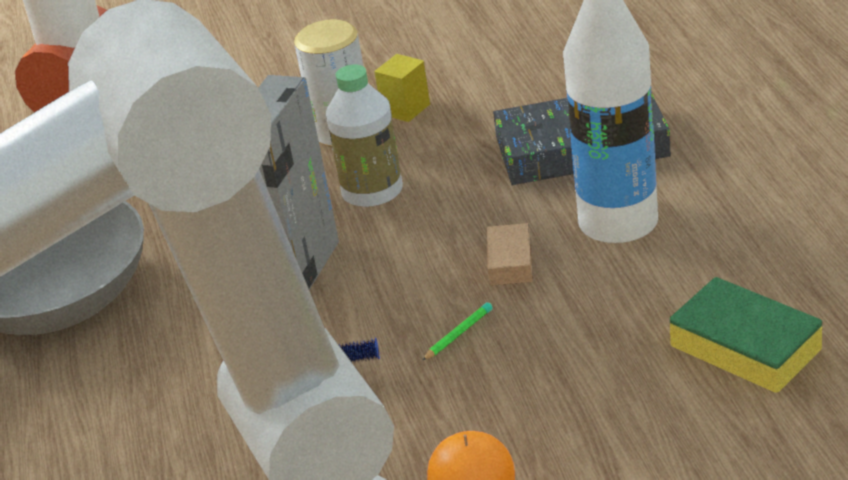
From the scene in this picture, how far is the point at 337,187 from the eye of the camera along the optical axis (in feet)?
5.322

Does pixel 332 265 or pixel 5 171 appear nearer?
pixel 5 171

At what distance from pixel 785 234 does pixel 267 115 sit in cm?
68.7

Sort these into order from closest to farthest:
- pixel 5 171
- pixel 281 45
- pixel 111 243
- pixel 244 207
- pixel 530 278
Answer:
pixel 5 171 < pixel 244 207 < pixel 530 278 < pixel 111 243 < pixel 281 45

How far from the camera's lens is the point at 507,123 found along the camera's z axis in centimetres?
161.5

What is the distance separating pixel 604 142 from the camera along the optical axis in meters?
1.420

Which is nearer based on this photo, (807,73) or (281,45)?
(807,73)

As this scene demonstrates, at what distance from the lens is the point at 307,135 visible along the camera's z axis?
4.756 feet

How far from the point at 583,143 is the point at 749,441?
32.6 cm

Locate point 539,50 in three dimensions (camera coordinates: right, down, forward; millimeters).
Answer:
(131, -215, 1793)

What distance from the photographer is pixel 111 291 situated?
4.758 feet

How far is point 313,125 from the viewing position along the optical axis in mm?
1460

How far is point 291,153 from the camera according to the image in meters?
1.421

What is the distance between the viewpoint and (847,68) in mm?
1678

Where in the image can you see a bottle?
[363,140]

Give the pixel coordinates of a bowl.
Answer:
[73,275]

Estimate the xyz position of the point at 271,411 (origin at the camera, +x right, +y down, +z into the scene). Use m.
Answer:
(-0.103, 0.116, 1.071)

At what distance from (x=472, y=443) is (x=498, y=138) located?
0.502 meters

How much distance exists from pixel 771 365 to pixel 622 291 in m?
0.188
